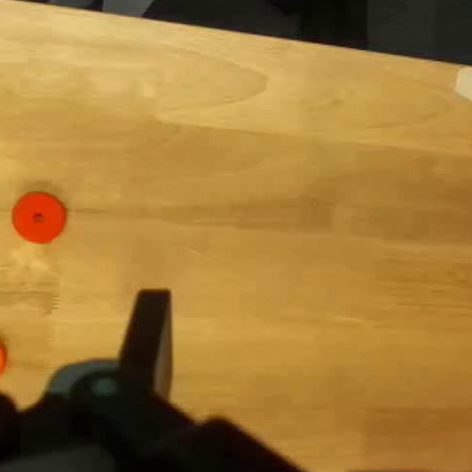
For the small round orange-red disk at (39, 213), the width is 1.5in.
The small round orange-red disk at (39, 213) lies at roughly 20.4in from the camera.
